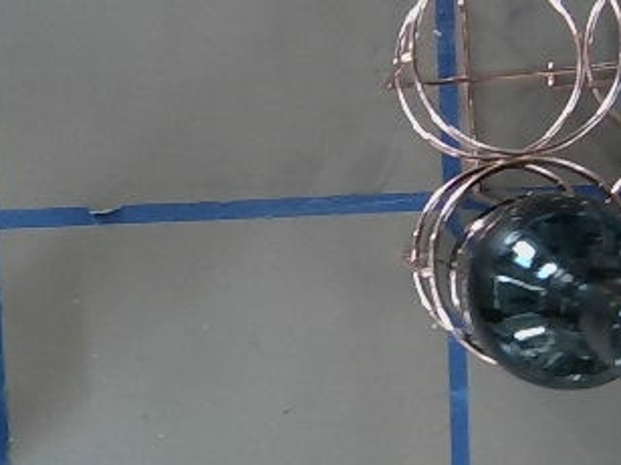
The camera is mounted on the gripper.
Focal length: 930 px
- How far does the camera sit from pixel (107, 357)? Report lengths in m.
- About 0.492m.
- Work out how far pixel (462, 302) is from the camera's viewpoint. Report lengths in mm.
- About 346mm.
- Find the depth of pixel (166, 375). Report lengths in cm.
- About 49.2cm.
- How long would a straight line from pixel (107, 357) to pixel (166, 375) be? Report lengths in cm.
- About 3.2cm.
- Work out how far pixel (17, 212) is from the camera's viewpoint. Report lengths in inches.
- About 19.2in.
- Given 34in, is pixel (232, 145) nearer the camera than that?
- Yes.
